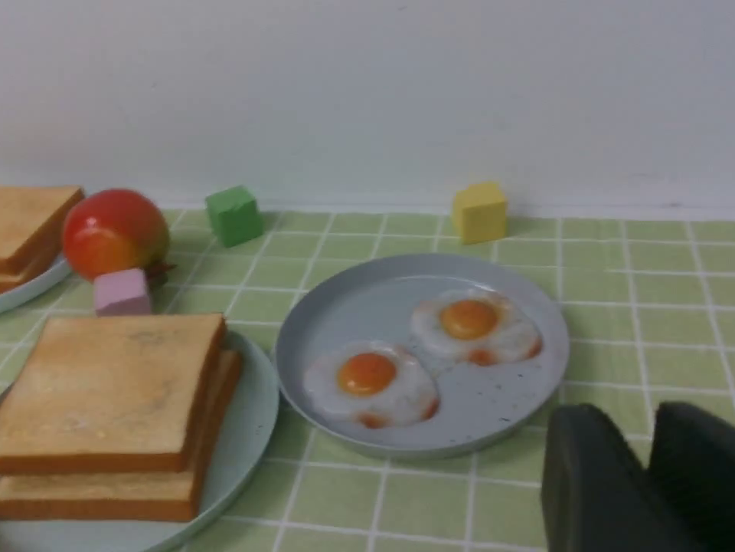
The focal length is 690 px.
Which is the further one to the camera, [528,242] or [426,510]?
[528,242]

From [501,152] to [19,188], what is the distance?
435 mm

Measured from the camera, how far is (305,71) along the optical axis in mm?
565

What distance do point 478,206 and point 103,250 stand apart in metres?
0.283

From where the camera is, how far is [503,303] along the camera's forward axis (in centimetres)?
48.5

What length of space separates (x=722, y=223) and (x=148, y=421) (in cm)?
45.0

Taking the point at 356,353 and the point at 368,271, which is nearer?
the point at 356,353

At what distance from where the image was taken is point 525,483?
372 millimetres

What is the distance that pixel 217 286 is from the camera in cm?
54.6

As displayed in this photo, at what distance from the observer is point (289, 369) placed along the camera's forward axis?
446 millimetres

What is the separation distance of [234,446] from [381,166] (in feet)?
0.953

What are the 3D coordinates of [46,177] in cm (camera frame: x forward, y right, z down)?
(67.5, -31.4, -9.6)

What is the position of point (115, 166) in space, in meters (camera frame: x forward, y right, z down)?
(0.654, -0.238, -0.103)

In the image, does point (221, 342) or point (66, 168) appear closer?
point (221, 342)

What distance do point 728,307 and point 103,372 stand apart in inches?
15.89

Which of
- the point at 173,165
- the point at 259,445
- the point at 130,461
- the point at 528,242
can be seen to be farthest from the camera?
the point at 173,165

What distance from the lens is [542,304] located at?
1.545ft

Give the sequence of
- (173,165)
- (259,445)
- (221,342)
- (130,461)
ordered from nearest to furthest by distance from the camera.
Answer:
(130,461) < (259,445) < (221,342) < (173,165)

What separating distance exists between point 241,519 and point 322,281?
0.185m

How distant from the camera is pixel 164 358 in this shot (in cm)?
41.7

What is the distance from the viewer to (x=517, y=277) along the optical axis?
1.614 ft

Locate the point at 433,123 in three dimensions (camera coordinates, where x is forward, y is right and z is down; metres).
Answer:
(0.570, 0.054, -0.124)

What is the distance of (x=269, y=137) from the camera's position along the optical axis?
606mm
